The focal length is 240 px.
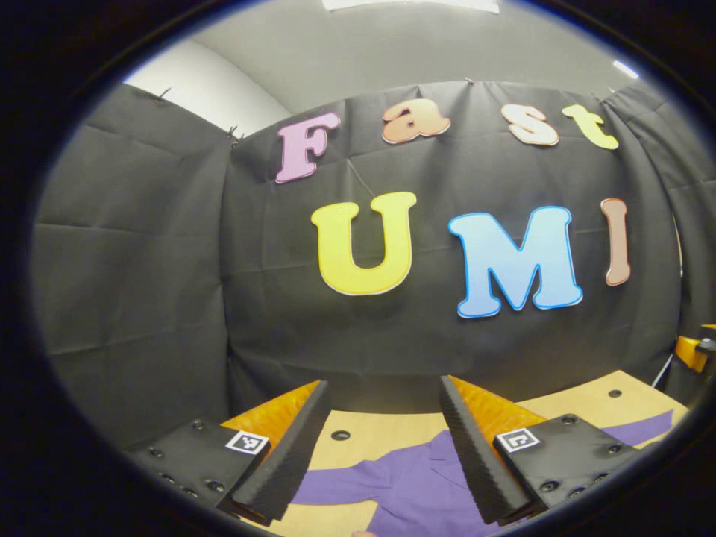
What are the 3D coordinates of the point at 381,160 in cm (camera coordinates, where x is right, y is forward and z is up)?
(7.5, 77.2, 43.9)

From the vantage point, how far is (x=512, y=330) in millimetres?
515

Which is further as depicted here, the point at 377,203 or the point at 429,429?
the point at 377,203

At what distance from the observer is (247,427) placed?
79mm

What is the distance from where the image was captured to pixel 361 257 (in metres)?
0.752

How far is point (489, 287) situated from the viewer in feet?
1.837

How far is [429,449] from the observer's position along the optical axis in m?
0.410

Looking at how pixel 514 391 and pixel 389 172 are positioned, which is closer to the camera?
pixel 514 391

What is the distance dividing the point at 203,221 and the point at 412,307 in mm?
1011

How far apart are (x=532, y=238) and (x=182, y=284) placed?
1.228m

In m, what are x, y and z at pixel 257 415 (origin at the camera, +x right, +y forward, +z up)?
(-0.055, 0.094, -0.085)

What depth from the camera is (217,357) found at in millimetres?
838

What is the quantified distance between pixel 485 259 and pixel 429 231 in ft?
0.607

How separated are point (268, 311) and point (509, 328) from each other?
804 mm

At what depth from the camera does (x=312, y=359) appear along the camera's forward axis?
738 millimetres

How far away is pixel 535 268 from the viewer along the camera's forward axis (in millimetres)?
506

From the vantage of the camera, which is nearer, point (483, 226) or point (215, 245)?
point (483, 226)
